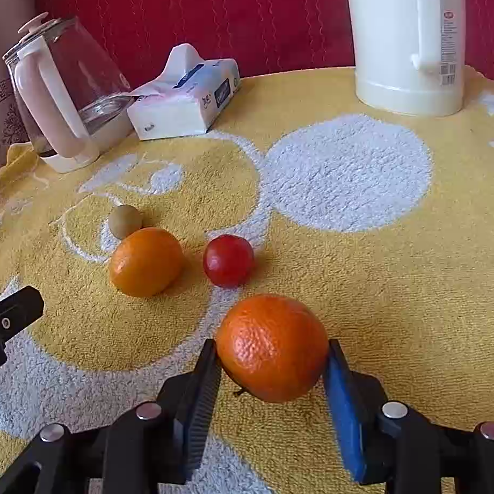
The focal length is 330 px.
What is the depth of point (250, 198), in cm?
22.8
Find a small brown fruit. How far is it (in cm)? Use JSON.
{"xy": [125, 221], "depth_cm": 21.8}
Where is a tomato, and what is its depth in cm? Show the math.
Position in the image: (228, 261)
Endpoints: (226, 234), (232, 288)
Apparent span = √((232 - 226)² + (288 - 234)²) = 54 px
Physical span ≈ 2.9 cm
Depth = focal length · physical span / apparent span = 330 · 2.9 / 54 = 17.7 cm
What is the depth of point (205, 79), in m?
0.315
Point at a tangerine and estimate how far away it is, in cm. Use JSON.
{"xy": [273, 347], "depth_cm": 10.0}
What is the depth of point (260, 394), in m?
0.105
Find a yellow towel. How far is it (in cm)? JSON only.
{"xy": [380, 291], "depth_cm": 16.3}
